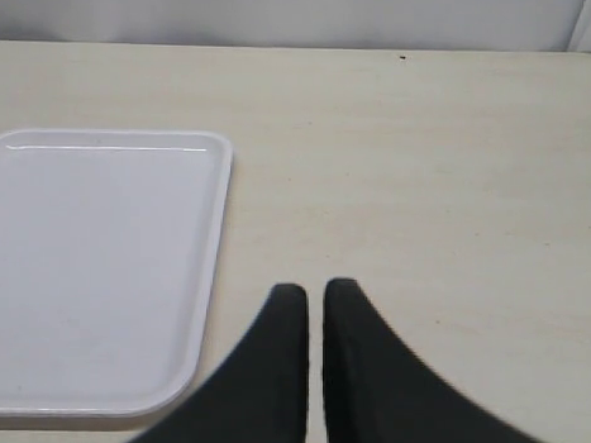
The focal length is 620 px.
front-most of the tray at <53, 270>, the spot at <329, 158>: The tray at <53, 270>
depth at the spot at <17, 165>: 0.502 m
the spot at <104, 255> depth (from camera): 0.423 m
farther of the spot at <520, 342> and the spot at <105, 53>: The spot at <105, 53>
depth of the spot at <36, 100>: 0.596 m
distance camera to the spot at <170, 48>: 0.696 m
